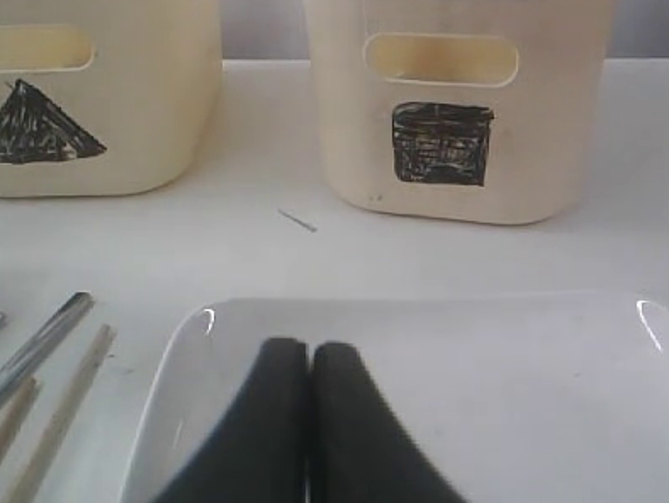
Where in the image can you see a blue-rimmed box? No blue-rimmed box in this image.
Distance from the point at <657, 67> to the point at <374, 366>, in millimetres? ~456 millimeters.
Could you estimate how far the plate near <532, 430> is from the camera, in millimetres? ~380 millimeters.
